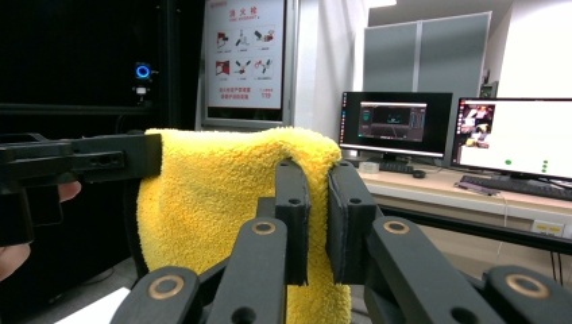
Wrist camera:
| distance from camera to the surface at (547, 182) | 1.4 meters |
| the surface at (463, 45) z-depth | 1.6 meters |
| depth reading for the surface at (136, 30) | 1.5 meters |
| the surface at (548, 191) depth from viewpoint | 1.2 meters |
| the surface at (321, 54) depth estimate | 1.5 meters |
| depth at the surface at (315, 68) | 1.5 meters |
